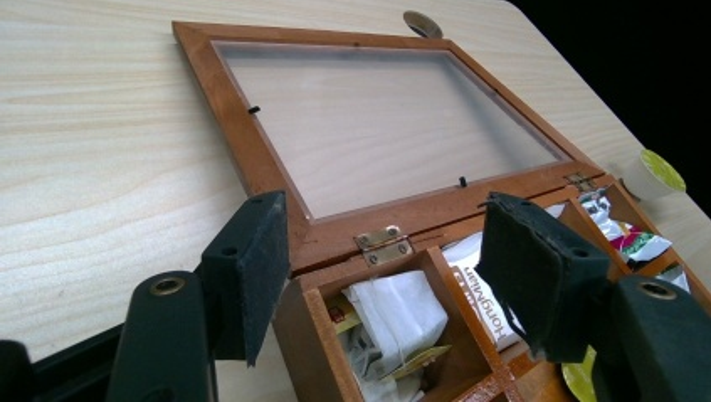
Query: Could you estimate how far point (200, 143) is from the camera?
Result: I'd estimate 20.8 cm.
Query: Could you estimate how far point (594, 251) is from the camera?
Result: I'd estimate 7.1 cm.
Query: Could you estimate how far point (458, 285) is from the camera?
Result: I'd estimate 15.9 cm.
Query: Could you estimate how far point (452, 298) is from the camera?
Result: I'd estimate 15.5 cm.
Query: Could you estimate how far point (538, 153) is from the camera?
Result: I'd estimate 30.6 cm.
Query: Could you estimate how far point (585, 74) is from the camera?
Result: I'd estimate 60.1 cm.
